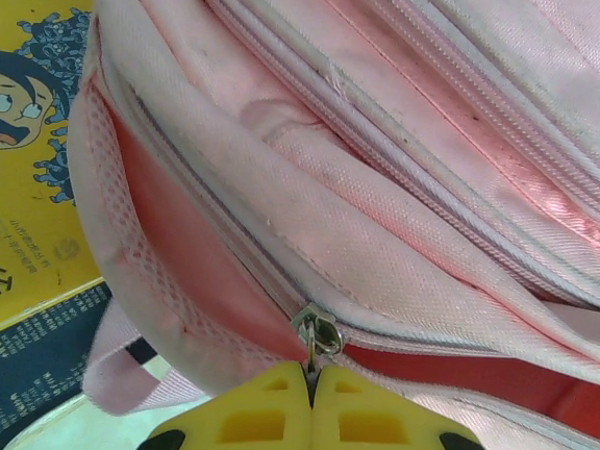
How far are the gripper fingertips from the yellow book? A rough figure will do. Looks like 143 millimetres.
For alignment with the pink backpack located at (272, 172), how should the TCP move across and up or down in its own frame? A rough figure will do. It's 11 millimetres to the left and 43 millimetres up.
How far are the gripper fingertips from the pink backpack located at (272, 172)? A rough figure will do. Looks like 50 millimetres.
